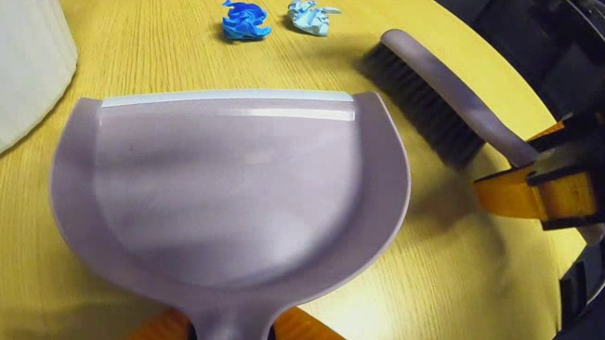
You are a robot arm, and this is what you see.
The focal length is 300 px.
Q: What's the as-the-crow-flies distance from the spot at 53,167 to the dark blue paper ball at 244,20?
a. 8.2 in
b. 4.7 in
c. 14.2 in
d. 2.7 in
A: a.
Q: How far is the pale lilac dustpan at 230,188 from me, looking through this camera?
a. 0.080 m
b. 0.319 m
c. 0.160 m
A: c.
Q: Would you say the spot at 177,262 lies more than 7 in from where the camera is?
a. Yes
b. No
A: b.
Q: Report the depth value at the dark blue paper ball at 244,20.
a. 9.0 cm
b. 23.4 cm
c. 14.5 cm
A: b.
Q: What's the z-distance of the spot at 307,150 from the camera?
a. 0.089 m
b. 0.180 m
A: b.
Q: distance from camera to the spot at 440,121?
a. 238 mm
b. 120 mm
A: a.
